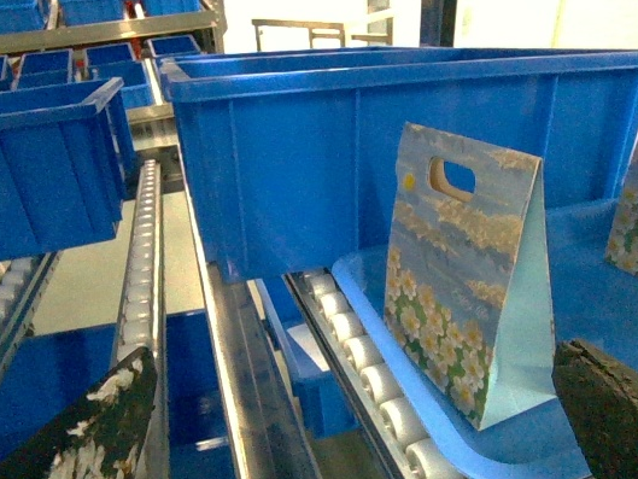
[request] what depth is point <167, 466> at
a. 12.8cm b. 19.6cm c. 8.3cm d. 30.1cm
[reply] d
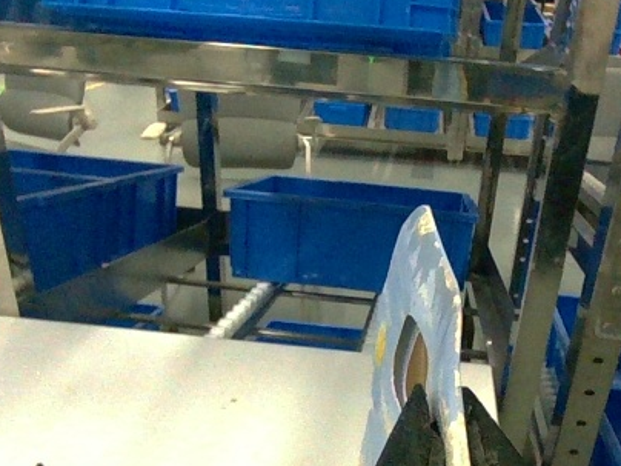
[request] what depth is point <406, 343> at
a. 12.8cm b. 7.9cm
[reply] a
